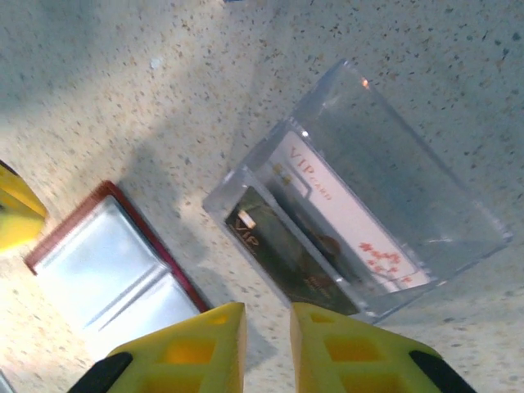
If the image were mistakenly rotated a full 360 degrees, which side of centre would the pale VIP-printed card at x=344, y=213 land on, left or right? Right
If this photo were printed and then turned round through a half circle, which side would the pale VIP-printed card at x=344, y=213 be on, left or right? Left
